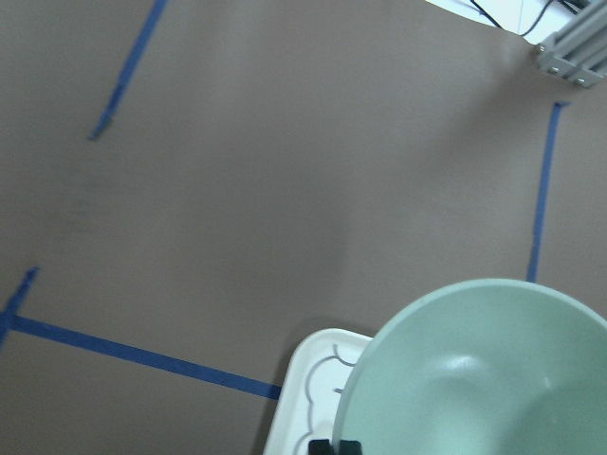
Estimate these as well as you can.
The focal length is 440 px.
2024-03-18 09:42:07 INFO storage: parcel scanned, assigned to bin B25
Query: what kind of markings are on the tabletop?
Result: straight blue lines, like tape
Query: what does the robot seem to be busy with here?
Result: moving or placing some dishware
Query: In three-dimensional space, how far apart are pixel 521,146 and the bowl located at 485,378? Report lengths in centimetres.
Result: The distance is about 29.9 centimetres.
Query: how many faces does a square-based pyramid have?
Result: five
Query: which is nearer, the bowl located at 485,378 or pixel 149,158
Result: Closer: the bowl located at 485,378
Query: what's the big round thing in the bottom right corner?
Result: a pale green bowl or cup
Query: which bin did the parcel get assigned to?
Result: the parcel was assigned to bin B25.
